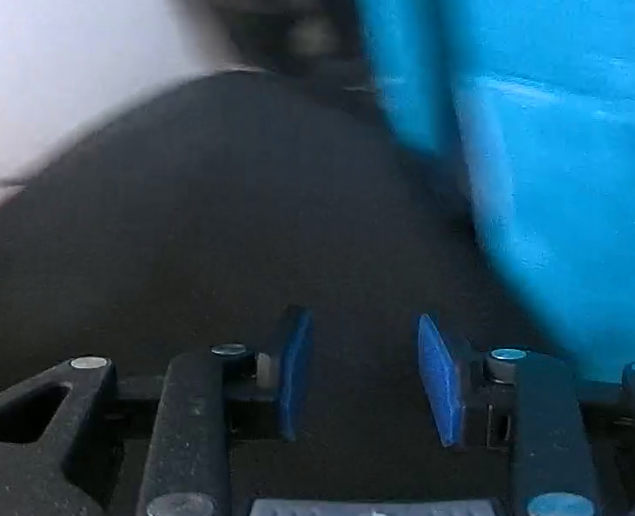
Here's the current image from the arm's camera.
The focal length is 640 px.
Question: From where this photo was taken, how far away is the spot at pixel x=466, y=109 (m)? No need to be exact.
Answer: Roughly 0.20 m.

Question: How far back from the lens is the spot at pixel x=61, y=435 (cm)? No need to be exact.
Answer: Depth: 7 cm.

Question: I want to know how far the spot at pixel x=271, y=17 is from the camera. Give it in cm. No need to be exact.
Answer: It's roughly 60 cm from the lens.

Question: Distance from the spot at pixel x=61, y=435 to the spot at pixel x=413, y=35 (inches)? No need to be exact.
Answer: Estimated: 7 in.

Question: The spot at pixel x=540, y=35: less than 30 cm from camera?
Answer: Yes

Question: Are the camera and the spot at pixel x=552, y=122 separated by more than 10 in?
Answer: No

